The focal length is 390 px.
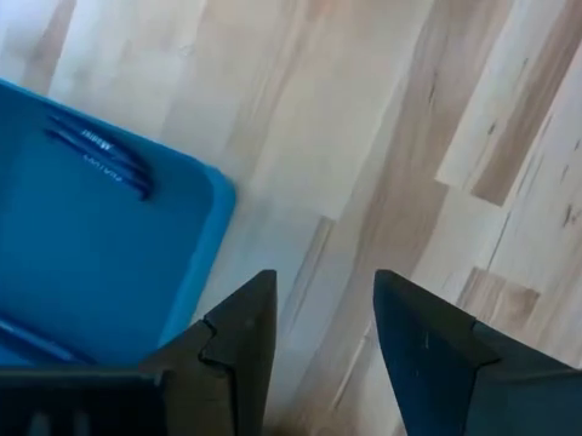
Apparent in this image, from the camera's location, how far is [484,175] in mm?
241

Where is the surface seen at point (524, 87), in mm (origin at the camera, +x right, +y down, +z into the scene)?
(141, -79, 234)

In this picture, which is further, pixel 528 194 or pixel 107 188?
pixel 107 188

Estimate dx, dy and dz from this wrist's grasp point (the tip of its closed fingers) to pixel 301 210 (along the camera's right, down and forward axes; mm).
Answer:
(-5, -25, 150)

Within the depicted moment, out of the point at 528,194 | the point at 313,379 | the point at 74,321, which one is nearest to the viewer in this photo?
the point at 528,194

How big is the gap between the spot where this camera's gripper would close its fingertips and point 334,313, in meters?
0.158

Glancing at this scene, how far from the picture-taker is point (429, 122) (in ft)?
0.799

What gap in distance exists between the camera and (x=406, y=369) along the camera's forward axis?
85mm

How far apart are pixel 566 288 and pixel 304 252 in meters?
0.164

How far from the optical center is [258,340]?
0.252 ft

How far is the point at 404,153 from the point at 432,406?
195mm

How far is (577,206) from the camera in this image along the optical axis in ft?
0.768

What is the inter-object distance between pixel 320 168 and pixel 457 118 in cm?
9.0

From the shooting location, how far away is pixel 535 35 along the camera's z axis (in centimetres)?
23.1

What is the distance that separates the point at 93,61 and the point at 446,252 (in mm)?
270

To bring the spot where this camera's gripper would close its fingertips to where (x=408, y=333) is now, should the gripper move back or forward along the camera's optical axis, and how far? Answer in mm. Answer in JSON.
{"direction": "back", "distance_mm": 27}

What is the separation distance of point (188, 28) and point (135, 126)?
75 millimetres

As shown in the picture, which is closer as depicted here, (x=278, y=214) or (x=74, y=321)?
(x=278, y=214)

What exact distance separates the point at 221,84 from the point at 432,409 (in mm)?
237

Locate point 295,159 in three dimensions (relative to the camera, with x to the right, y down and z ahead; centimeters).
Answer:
(0.3, -3.8, 25.7)

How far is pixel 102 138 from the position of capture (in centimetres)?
27.1

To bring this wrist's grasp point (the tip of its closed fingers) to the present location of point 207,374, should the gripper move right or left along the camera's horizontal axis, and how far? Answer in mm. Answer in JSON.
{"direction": "left", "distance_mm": 23}

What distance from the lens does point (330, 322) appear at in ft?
0.856

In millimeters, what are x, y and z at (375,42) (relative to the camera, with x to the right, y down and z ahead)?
(53, -110, 245)

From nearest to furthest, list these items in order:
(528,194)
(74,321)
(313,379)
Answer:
(528,194), (313,379), (74,321)

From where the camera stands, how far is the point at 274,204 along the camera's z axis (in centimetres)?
26.1

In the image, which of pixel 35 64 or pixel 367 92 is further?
pixel 35 64
